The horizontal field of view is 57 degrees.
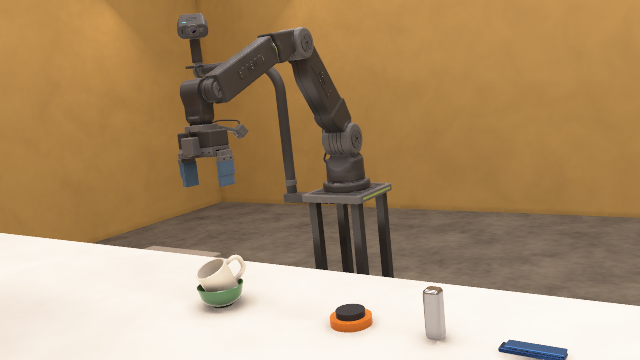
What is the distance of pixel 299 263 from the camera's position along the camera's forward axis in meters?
4.047

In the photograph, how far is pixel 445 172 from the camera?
16.649 feet

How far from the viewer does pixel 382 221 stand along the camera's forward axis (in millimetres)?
1666

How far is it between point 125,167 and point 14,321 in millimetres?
4489

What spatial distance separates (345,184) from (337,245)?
2853mm

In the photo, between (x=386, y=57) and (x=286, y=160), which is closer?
(x=286, y=160)

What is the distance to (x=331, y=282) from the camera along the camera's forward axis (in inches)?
52.44

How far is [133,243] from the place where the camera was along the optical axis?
202.00 inches

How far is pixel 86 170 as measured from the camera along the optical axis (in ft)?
17.257

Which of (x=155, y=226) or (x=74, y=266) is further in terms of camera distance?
(x=155, y=226)

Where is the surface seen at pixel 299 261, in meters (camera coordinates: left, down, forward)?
(0.144, 0.571, 4.093)

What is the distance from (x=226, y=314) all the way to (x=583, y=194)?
3.949 metres

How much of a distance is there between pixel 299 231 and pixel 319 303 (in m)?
3.733

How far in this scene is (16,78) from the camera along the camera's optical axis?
4734mm

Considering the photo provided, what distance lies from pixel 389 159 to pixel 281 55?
160.90 inches

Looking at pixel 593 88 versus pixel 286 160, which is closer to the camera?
pixel 286 160

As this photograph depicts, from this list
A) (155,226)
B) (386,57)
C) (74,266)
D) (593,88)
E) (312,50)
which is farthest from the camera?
(155,226)

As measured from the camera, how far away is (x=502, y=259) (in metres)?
3.685

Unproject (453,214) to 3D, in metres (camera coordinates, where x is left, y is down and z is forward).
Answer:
(-1.135, 0.293, 4.963)

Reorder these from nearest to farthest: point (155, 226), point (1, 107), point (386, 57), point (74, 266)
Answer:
point (74, 266), point (1, 107), point (386, 57), point (155, 226)

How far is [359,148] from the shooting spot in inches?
63.68

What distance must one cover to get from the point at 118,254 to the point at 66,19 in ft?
13.179

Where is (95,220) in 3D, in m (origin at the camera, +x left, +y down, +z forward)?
(2.053, 0.370, 5.339)
